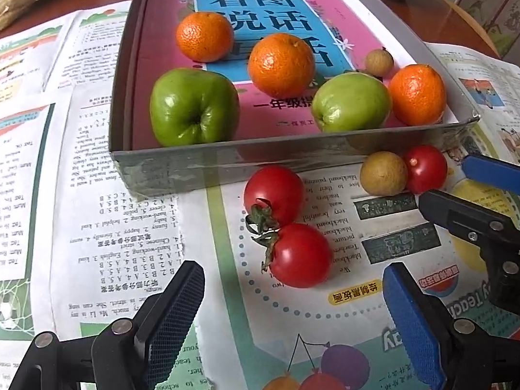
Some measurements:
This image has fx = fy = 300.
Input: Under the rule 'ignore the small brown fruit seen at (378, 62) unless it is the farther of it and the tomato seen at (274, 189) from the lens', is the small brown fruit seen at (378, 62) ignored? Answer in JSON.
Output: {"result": "no"}
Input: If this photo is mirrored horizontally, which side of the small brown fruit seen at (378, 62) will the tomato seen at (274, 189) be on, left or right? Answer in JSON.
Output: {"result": "right"}
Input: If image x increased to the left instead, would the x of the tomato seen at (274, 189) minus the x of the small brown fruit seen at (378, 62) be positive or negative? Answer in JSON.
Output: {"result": "positive"}
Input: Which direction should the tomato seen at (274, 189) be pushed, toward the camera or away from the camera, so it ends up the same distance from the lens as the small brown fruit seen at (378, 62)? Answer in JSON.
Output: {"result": "away from the camera"}
